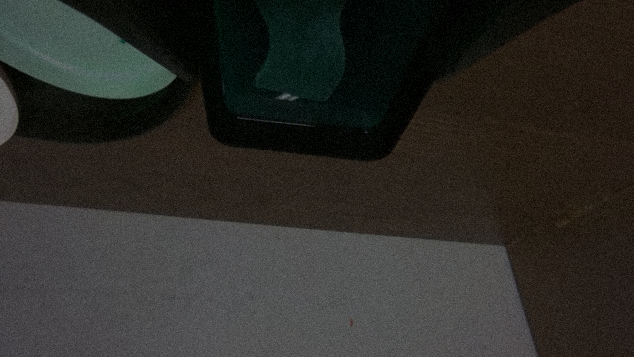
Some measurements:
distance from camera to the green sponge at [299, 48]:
25 centimetres
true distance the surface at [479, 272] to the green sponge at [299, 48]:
60 centimetres
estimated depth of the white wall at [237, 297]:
52 centimetres
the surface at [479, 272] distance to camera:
64 centimetres
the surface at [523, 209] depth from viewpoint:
55 centimetres
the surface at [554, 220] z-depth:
58 centimetres
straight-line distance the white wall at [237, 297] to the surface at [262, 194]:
17 centimetres
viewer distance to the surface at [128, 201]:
54 centimetres
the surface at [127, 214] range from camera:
57 centimetres
